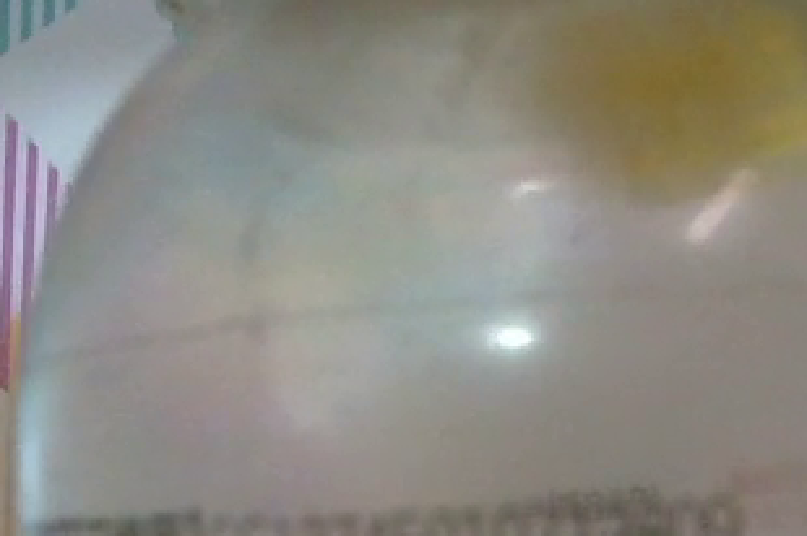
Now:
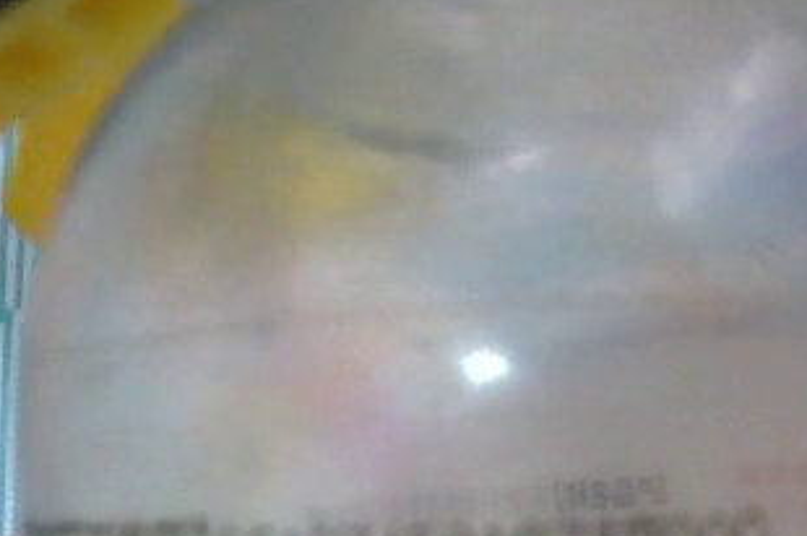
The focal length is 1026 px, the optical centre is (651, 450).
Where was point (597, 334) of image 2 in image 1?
moved
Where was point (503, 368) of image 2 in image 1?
moved
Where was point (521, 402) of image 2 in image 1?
moved
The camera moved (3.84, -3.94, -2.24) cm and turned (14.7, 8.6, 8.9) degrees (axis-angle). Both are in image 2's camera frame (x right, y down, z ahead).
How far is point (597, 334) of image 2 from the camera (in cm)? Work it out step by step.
In image 1: it moved, so can't triangulate
Depth by eye ≈ 5.1 cm
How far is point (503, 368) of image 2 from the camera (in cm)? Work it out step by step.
In image 1: it moved, so can't triangulate
Depth by eye ≈ 5.1 cm
